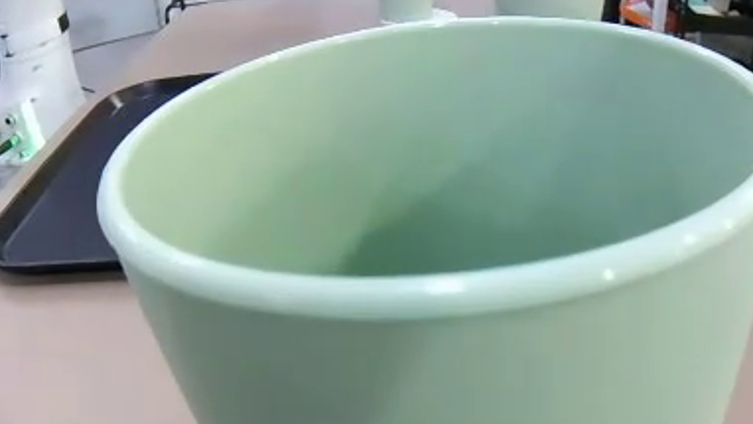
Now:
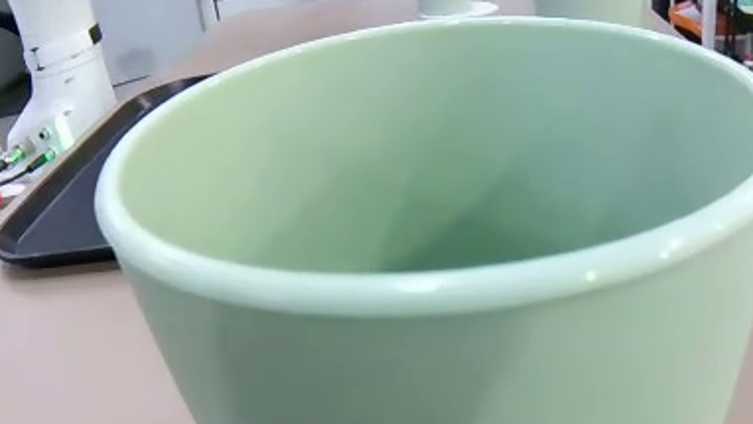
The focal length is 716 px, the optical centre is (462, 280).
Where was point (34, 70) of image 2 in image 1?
[2, 55]
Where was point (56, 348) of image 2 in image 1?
[56, 360]
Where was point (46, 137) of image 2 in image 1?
[12, 123]
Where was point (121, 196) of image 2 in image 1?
on the gripper
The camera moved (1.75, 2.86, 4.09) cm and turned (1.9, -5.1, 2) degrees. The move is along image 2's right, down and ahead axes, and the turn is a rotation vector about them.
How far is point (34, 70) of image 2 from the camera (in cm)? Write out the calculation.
Match in image 1: (2, 55)
Lens distortion: too large to triangulate
Estimated depth ≈ 82.3 cm
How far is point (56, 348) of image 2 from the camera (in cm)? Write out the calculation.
Match in image 1: (56, 360)
Lens distortion: too large to triangulate
Estimated depth ≈ 32.1 cm
